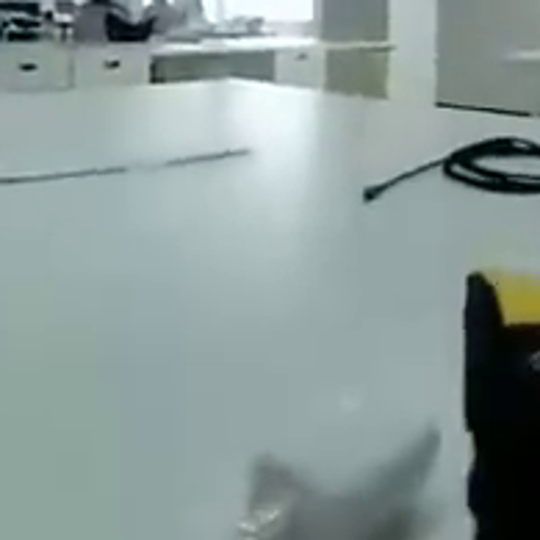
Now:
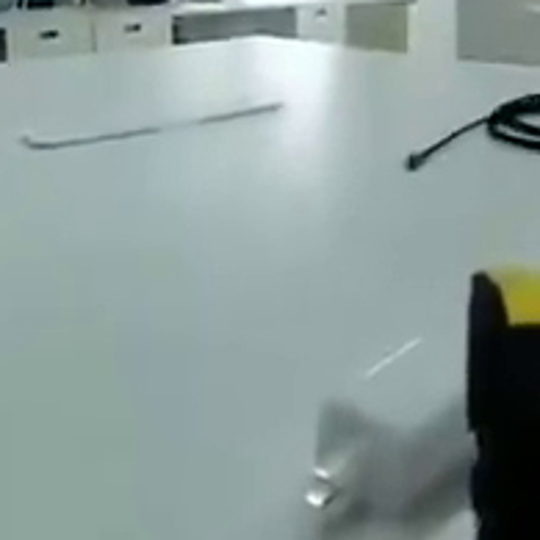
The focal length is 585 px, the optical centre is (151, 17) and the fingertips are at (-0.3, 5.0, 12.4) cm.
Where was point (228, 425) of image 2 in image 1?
[167, 469]
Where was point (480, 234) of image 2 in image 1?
[439, 274]
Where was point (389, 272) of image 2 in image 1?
[342, 319]
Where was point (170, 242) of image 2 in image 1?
[128, 283]
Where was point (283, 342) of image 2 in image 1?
[230, 388]
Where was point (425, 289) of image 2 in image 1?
[378, 337]
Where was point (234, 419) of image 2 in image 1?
[173, 464]
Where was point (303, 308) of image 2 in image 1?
[253, 355]
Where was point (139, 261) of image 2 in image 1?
[96, 301]
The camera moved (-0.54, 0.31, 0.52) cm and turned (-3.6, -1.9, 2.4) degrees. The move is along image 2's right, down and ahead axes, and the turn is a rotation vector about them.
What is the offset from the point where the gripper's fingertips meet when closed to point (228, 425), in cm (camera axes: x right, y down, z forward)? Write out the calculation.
Same point in image 1: (167, 469)
Lens distortion: too large to triangulate
Depth ≈ 16.5 cm
Right of the camera ≈ 2.7 cm
Down from the camera ≈ 14.1 cm
From the fingertips = (right, down, depth) − fingertips = (2.7, 14.1, 16.5) − (-0.3, 5.0, 12.4) = (3.0, 9.1, 4.1) cm
Between the fingers? no
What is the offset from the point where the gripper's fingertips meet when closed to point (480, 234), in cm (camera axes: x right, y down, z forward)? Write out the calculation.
Same point in image 1: (439, 274)
Lens distortion: too large to triangulate
Depth ≈ 28.2 cm
Right of the camera ≈ 19.0 cm
Down from the camera ≈ 12.5 cm
From the fingertips = (right, down, depth) − fingertips = (19.0, 12.5, 28.2) − (-0.3, 5.0, 12.4) = (19.3, 7.5, 15.8) cm
Between the fingers? no
